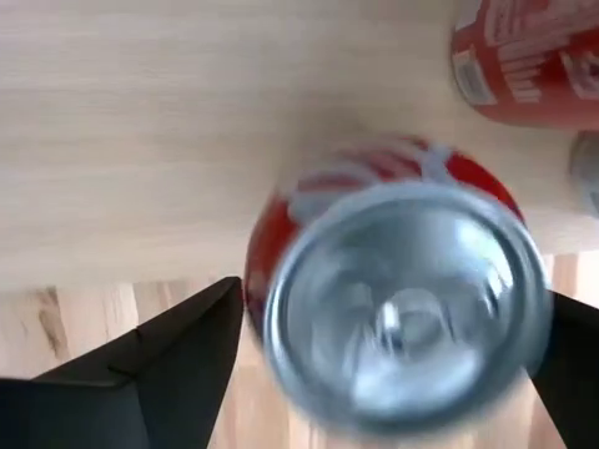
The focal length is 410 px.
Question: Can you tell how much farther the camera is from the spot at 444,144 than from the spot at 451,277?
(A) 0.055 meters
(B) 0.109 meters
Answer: (B)

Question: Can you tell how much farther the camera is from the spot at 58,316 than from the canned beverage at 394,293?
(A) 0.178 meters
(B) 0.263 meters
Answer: (A)

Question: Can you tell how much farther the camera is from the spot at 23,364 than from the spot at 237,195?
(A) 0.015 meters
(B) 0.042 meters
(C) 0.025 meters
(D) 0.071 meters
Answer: (D)

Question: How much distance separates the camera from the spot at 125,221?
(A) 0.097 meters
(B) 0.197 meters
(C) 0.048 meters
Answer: (B)

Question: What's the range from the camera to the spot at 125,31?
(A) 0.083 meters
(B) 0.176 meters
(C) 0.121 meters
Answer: (B)

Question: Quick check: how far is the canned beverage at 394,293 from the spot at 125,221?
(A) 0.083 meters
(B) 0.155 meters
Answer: (B)

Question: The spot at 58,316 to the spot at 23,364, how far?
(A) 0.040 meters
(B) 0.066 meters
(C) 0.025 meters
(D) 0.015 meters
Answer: (A)

